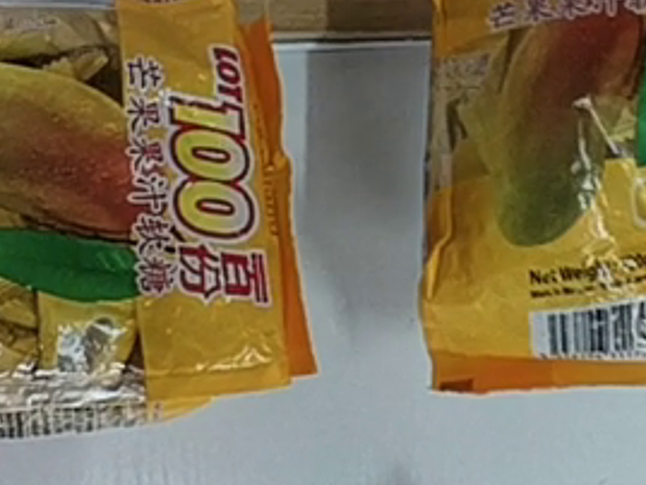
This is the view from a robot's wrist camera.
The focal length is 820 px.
Q: which of the spot at pixel x=493, y=409 and the spot at pixel x=157, y=195 does the camera see from farther away
A: The spot at pixel x=493, y=409, by depth.
Q: How far does the spot at pixel x=570, y=193 lie from the point of view of this shot? Round it.
A: Looks like 24 cm.
Q: Tell me the distance from the camera to the spot at pixel x=195, y=457. Round it.
A: Estimated at 30 cm.
